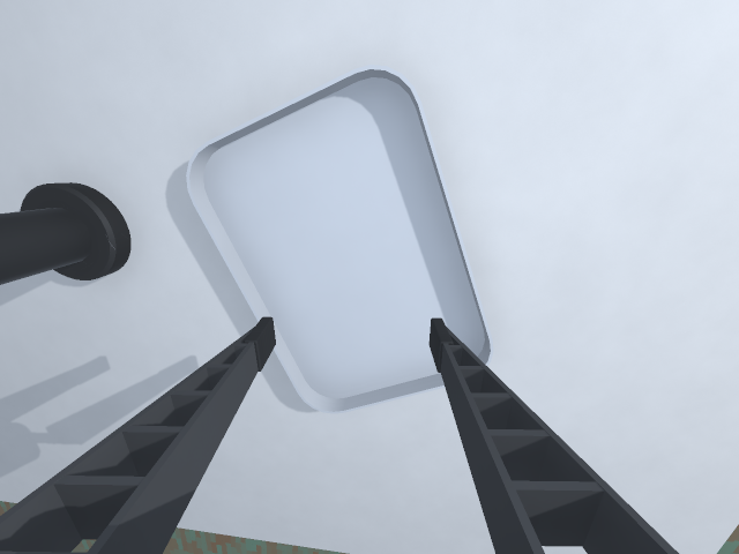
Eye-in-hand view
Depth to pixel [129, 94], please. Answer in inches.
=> 9.8 inches
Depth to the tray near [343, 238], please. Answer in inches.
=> 10.6 inches
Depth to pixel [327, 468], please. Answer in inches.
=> 14.6 inches
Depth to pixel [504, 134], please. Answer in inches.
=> 9.2 inches
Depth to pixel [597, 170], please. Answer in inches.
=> 9.4 inches
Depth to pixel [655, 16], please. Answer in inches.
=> 8.0 inches
